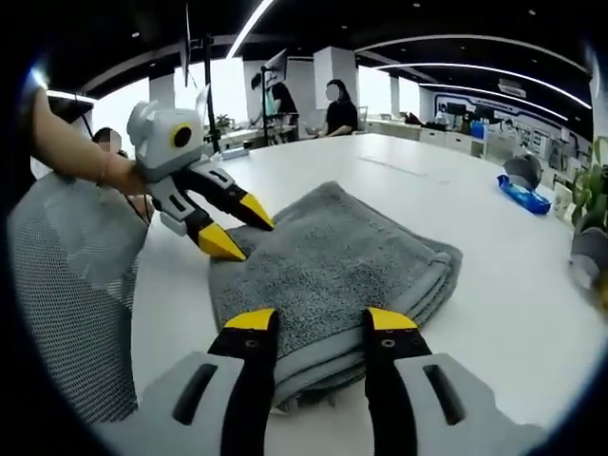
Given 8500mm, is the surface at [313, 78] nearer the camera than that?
Yes
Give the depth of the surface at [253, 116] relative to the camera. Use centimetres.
391.8cm
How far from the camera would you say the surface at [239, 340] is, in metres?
0.074m
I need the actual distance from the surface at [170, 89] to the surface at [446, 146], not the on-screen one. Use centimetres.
504.3cm
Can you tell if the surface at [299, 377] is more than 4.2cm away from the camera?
Yes
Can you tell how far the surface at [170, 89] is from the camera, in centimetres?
262.4cm
